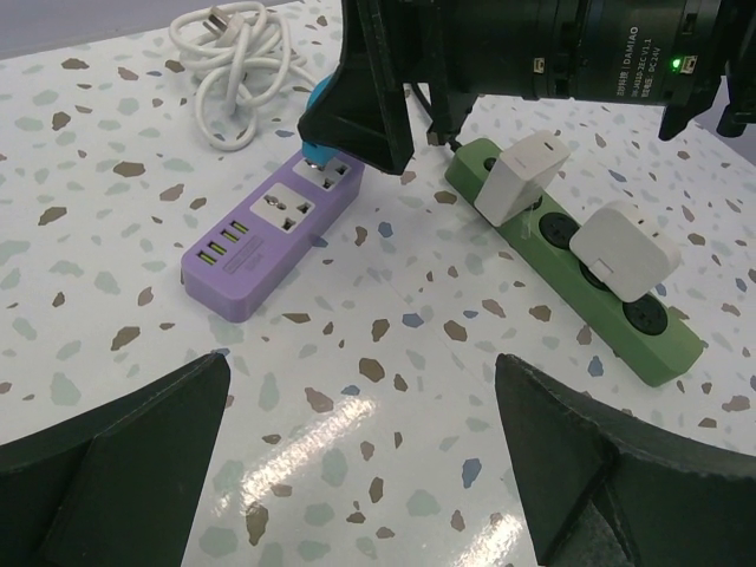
**If the blue plug seen at x=319, y=156 is struck on the side facing toward the green power strip, which way does it get knocked from the camera's view, right or left?**
left

**The green power strip would fall on which page of a book spread, right or left, if the image is printed as-is?**
right

**A vertical line sweeps across the photo from right to left. Which does it reach last, the blue plug seen at x=319, y=156 or the white plug seen at x=623, y=247?**
the blue plug

**Suppose the wrist-camera picture is spun 180 degrees. Of the blue plug seen at x=319, y=156 or the white plug seen at x=623, y=247, which ends up closer to the image's top?**
the white plug

